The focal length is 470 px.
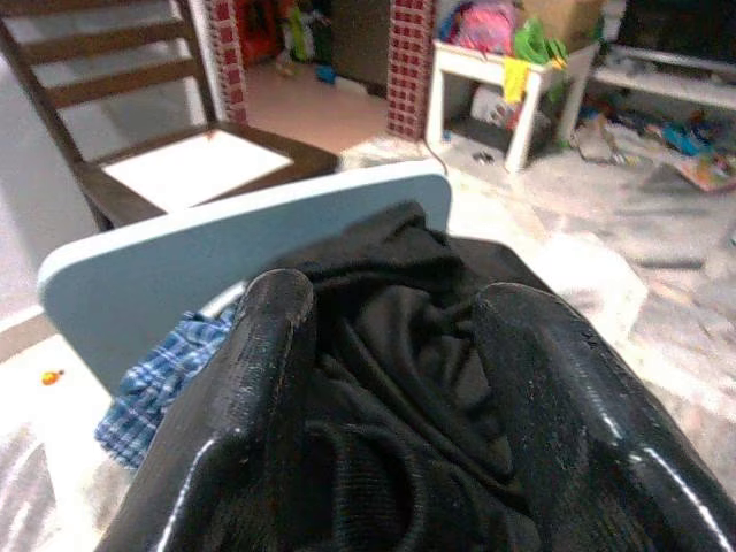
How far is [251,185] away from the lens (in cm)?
85.5

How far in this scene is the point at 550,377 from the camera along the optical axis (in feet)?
0.218

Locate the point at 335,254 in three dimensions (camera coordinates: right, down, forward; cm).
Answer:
(-2.4, -1.5, 31.2)

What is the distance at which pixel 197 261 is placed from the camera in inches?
15.49

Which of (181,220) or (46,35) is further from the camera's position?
(46,35)

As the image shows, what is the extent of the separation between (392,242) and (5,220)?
3.285 feet

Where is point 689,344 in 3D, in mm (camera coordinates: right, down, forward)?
(786, 167, 1143)

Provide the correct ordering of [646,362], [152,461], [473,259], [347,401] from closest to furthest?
[152,461] → [347,401] → [473,259] → [646,362]

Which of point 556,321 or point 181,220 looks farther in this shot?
point 181,220

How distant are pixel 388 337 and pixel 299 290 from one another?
0.548 ft

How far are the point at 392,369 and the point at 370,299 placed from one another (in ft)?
0.151

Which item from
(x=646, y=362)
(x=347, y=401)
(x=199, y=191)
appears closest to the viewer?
(x=347, y=401)

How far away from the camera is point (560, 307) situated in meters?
0.079

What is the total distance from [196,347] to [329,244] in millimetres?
117

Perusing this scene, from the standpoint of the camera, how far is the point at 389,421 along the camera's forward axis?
0.227m

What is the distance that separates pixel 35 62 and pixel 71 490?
0.778m

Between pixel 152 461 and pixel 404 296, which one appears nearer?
pixel 152 461

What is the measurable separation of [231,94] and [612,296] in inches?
45.40

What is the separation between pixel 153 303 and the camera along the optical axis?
39.1cm

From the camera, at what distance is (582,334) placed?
70mm

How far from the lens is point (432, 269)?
289 millimetres

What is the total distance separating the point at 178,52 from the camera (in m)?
1.066

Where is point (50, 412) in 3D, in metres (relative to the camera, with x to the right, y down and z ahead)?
(-0.666, 0.281, 0.965)
